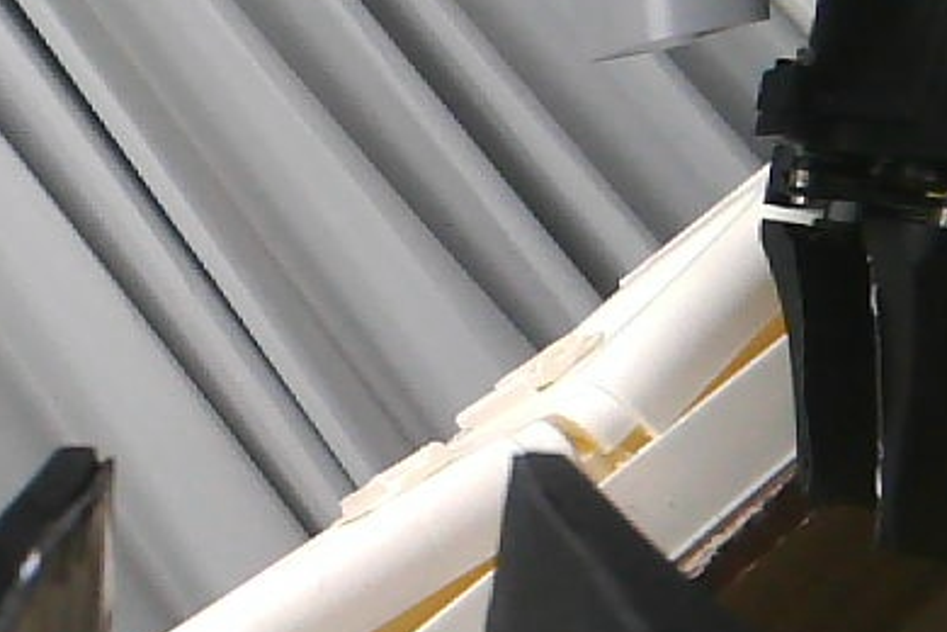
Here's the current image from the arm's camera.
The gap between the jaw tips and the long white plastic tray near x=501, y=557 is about 1.9cm.
